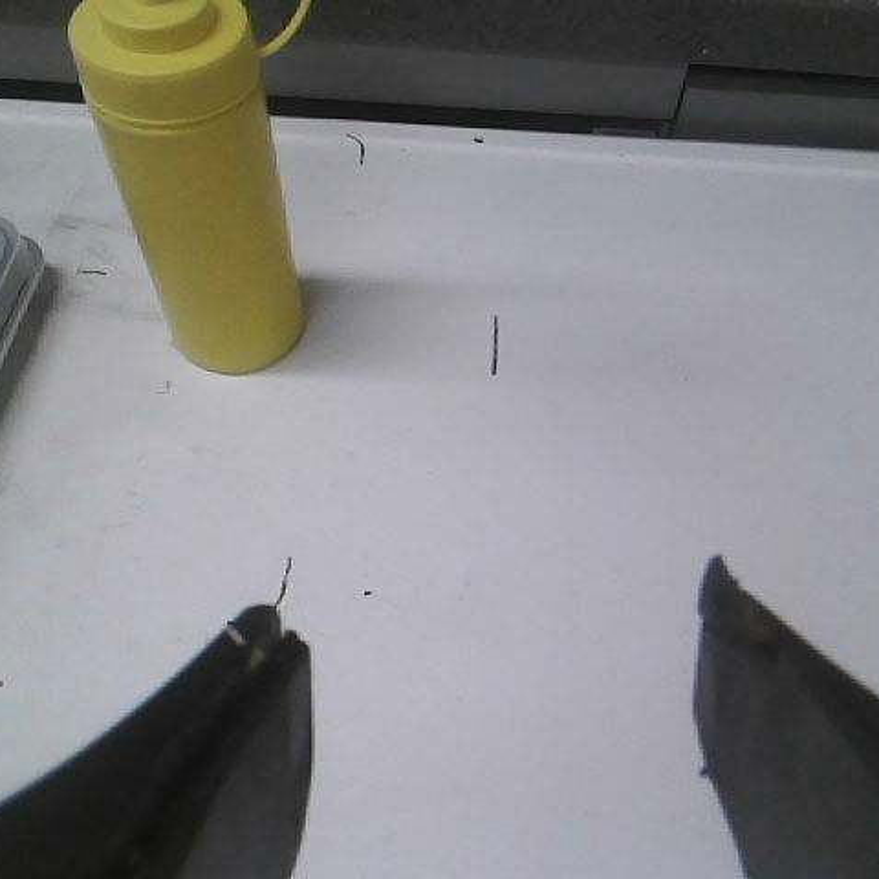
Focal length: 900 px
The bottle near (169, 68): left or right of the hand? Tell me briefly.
The bottle? left.
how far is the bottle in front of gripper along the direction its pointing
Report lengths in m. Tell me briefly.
Close to 0.220 meters.
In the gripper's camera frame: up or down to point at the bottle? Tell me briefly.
The gripper should go up.
